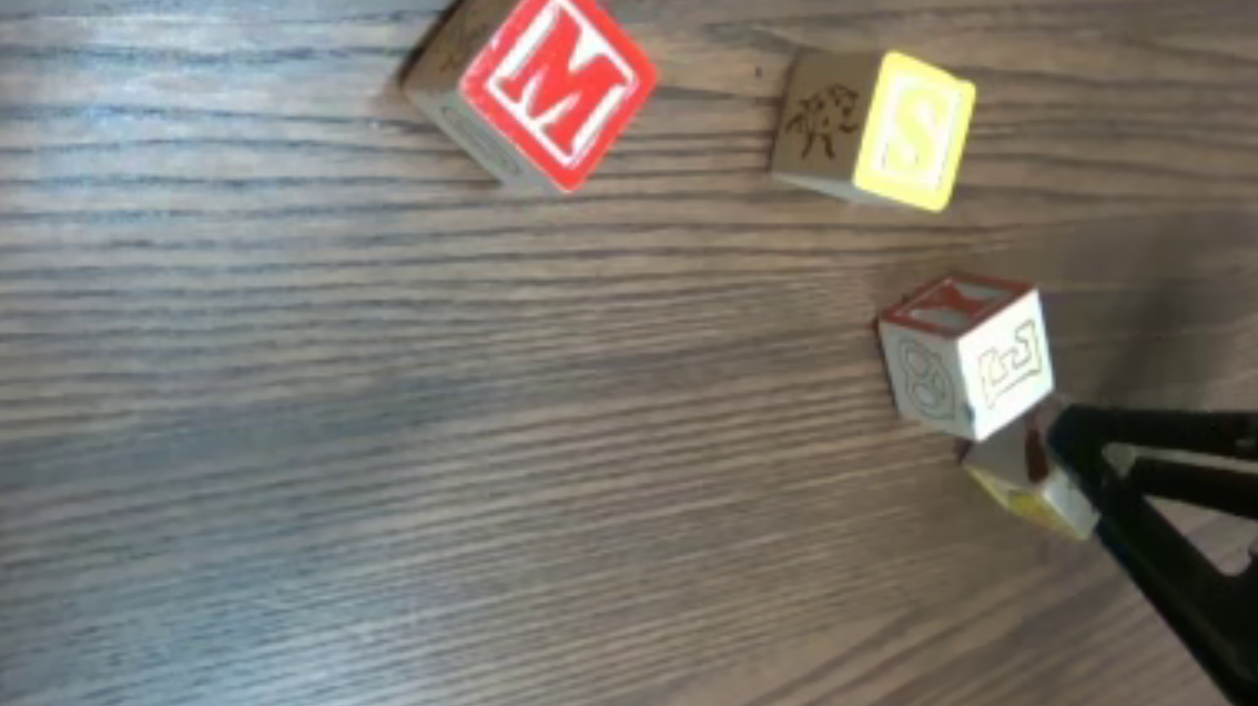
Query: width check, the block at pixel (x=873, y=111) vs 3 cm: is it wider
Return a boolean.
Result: true
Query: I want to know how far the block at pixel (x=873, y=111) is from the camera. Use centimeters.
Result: 23.2 cm
